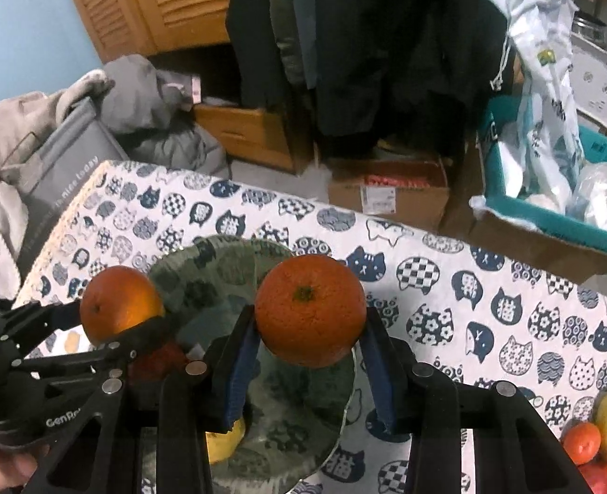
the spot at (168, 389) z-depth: 0.06 m
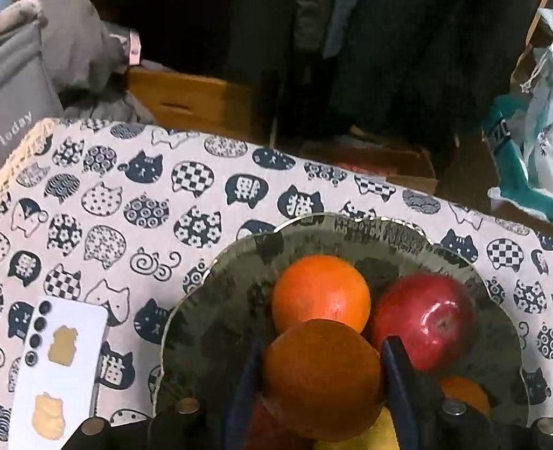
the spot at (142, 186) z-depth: 0.29 m
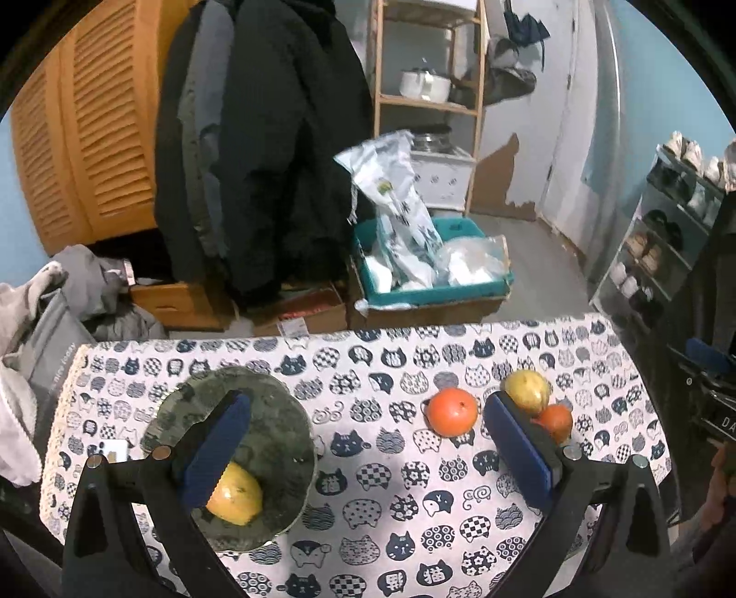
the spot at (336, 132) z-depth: 0.50 m
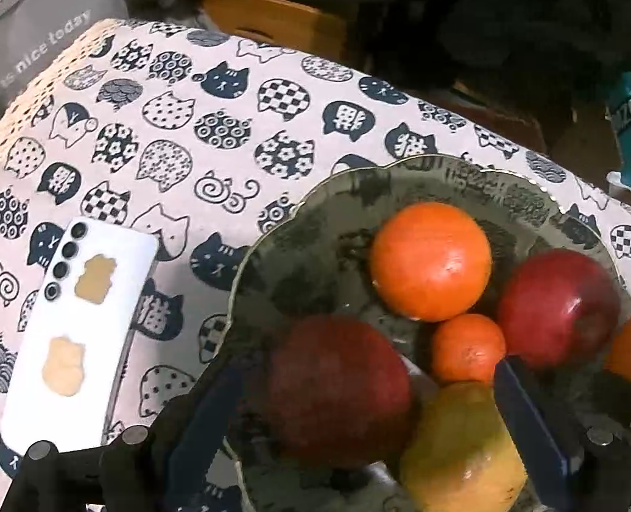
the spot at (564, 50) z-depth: 0.39 m
